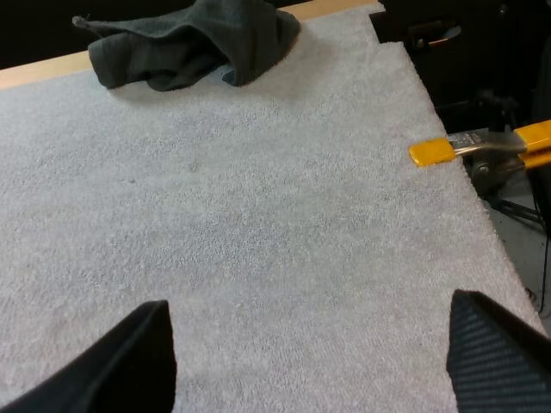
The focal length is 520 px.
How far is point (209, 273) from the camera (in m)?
0.42
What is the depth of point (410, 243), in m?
0.41
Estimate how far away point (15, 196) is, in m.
0.53
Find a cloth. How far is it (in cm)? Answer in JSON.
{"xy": [169, 51], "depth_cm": 57.8}
